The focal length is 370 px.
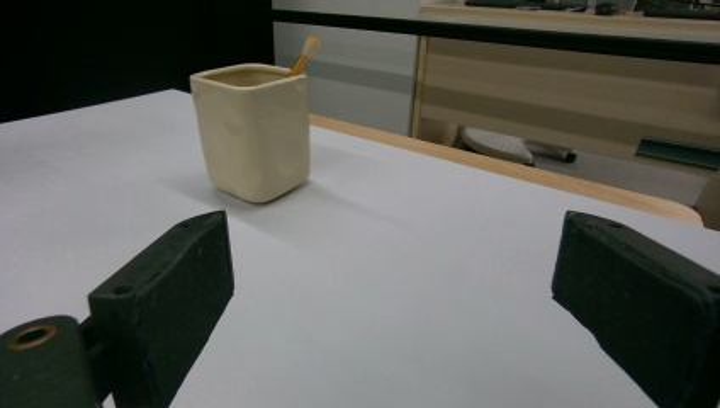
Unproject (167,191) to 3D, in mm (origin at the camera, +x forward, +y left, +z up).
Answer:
(357, 186, 12)

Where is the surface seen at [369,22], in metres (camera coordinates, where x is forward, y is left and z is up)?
(1.202, -0.033, 0.590)

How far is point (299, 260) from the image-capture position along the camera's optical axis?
27.2cm

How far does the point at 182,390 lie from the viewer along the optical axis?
7.17 inches

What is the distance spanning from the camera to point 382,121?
1658mm

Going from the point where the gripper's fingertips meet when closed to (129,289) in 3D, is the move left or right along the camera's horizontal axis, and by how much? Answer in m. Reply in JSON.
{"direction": "left", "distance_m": 0.047}

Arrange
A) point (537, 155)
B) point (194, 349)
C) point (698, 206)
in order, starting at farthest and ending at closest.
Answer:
point (537, 155) → point (698, 206) → point (194, 349)

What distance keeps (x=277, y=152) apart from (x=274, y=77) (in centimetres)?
8.1

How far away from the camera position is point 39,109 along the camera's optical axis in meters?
0.891

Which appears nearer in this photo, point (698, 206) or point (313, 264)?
point (313, 264)

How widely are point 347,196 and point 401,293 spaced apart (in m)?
0.137

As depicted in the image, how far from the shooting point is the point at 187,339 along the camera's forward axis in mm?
73

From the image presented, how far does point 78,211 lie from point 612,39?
106.9 centimetres

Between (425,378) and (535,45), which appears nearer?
(425,378)

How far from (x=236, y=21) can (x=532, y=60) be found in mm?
1051

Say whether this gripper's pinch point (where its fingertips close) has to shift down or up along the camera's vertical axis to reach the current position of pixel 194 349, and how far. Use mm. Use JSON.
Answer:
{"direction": "down", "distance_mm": 23}

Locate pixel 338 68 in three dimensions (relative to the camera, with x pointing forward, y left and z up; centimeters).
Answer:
(165.6, 9.2, 60.4)

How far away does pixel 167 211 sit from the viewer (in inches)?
12.78

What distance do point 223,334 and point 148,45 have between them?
115.1 cm

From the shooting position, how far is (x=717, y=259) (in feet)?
0.937

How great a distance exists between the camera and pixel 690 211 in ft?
1.297

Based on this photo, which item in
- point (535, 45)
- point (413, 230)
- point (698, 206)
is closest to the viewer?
point (413, 230)

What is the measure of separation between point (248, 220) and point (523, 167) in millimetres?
355

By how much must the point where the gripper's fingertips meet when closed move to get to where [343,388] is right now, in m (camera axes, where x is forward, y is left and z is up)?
(0.073, 0.017, -0.087)

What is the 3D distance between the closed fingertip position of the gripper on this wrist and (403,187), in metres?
0.269

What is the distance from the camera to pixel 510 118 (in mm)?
1381
